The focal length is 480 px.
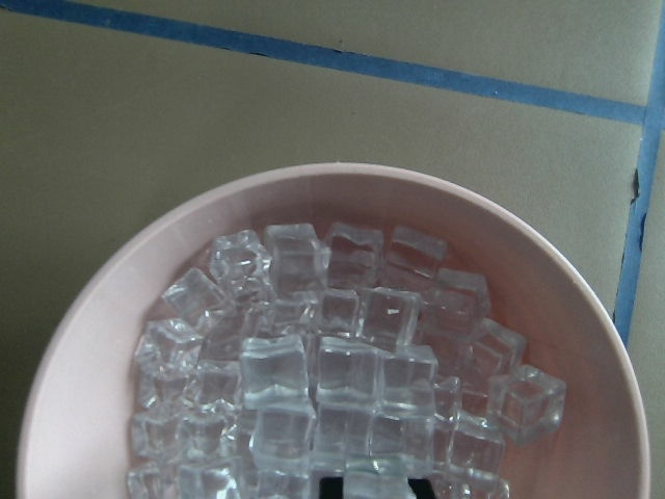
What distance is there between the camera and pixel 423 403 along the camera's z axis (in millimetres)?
193

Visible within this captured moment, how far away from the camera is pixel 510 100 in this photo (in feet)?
0.840

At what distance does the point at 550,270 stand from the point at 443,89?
13.1cm

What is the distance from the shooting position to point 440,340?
0.668ft

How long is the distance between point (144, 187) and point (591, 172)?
237mm

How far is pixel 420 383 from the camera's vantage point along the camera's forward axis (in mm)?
193

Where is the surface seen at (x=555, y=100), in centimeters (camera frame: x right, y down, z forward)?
(11.9, -7.9, 25.7)

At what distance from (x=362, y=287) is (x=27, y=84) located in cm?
19.9

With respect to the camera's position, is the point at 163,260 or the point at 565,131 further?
the point at 565,131

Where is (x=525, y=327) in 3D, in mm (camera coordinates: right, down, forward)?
(80, 33, 201)

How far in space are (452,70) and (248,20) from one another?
109 mm

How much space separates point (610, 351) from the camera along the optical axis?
0.159 metres

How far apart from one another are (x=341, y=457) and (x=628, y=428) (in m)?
0.103

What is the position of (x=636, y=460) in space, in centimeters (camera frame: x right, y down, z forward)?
(10.2, 7.1, 16.0)

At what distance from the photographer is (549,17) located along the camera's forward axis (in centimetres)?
25.7

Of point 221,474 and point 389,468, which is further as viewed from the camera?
point 221,474

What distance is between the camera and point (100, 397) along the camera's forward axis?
18.6 centimetres

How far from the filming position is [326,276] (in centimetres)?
19.9

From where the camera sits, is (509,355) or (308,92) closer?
(509,355)

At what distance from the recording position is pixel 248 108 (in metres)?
0.249

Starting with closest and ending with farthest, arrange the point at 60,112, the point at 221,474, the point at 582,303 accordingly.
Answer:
the point at 582,303 → the point at 221,474 → the point at 60,112

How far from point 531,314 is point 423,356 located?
4.6 cm

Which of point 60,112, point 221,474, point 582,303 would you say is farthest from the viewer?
point 60,112
